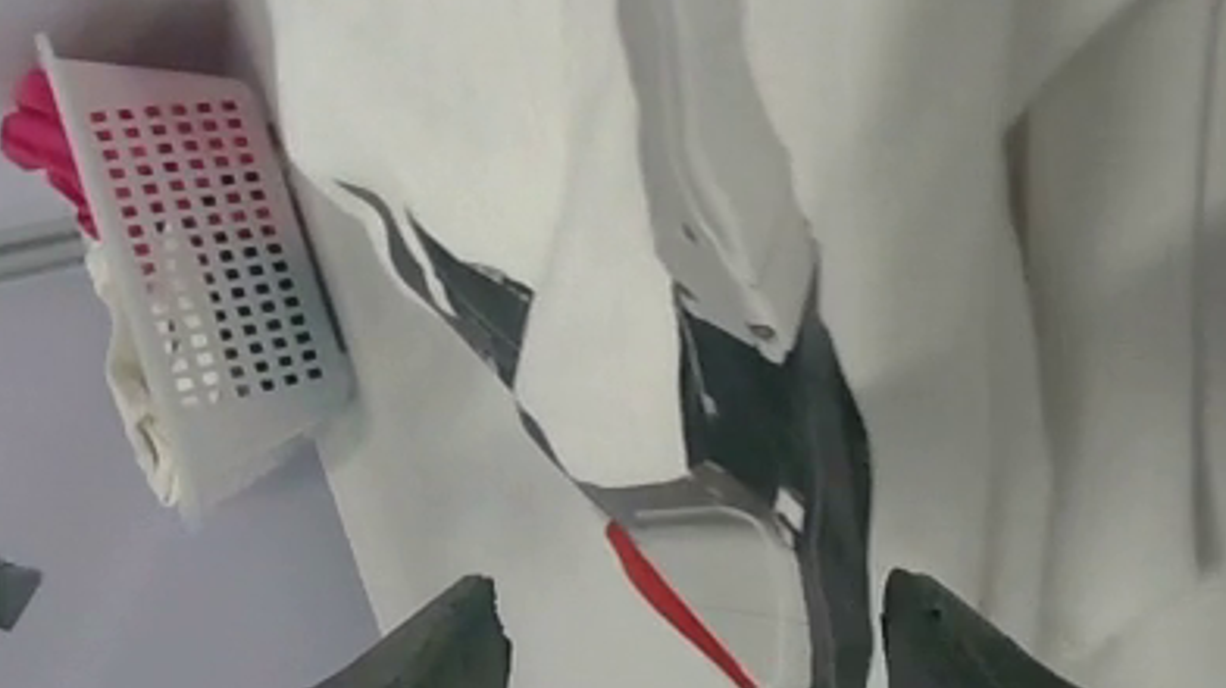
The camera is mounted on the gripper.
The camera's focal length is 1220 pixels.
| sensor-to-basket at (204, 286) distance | 644mm. |
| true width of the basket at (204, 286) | 105mm. |
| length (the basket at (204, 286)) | 221mm. |
